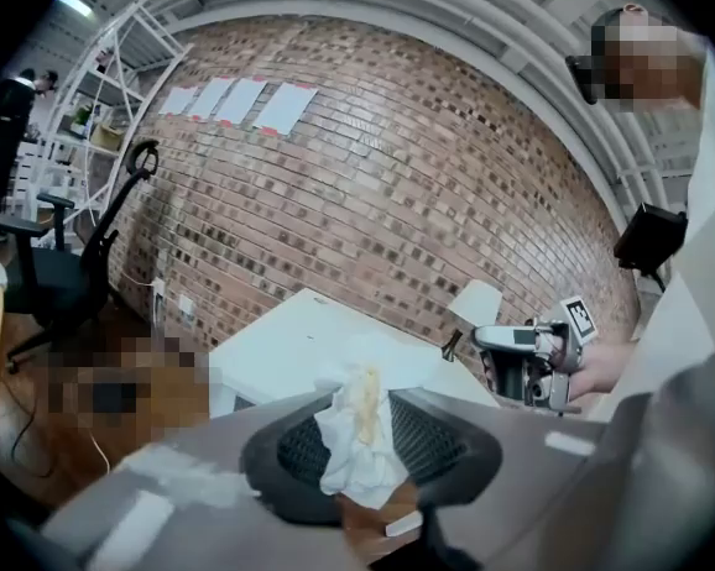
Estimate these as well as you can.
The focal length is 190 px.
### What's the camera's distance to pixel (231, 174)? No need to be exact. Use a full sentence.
Relative to the camera, pixel (231, 174) sits at a depth of 29 in.

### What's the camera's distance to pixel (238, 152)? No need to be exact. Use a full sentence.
Relative to the camera, pixel (238, 152) sits at a depth of 28 in.

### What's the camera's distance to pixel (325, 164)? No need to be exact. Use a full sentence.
Relative to the camera, pixel (325, 164) sits at a depth of 29 in.

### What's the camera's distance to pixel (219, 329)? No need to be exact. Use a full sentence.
Relative to the camera, pixel (219, 329) sits at a depth of 33 in.

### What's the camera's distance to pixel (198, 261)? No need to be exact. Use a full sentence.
Relative to the camera, pixel (198, 261) sits at a depth of 31 in.

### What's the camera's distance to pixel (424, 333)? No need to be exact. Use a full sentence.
Relative to the camera, pixel (424, 333) sits at a depth of 34 in.

